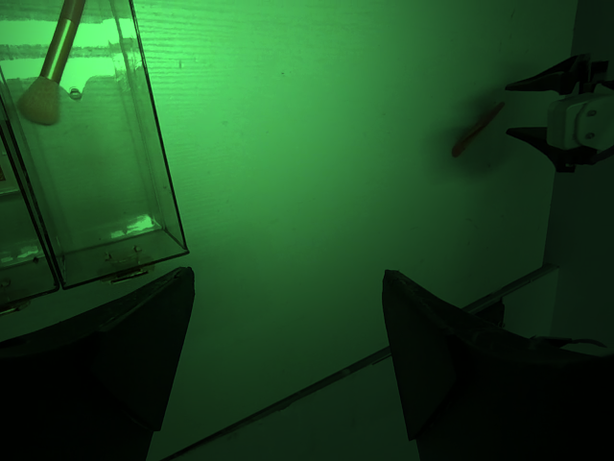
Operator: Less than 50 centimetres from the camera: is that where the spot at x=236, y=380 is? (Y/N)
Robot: Y
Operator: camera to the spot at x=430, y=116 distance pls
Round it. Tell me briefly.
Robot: Roughly 45 centimetres from the viewpoint.
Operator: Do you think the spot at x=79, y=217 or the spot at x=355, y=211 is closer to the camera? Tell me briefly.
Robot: The spot at x=79, y=217, by the look of it.
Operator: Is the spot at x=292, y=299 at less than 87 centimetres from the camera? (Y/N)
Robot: Y
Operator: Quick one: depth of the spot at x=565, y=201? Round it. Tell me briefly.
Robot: Approximately 68 centimetres.
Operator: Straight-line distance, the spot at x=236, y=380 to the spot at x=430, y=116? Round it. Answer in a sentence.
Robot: It comes to 37 centimetres.
